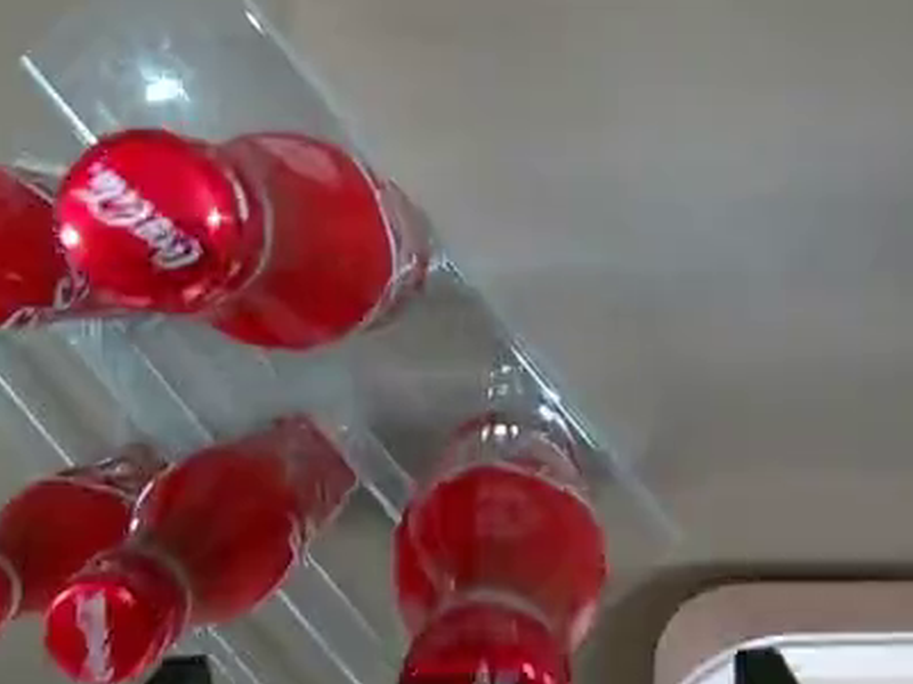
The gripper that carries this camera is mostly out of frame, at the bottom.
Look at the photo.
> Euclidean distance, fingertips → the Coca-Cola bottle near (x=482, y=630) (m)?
About 0.017 m
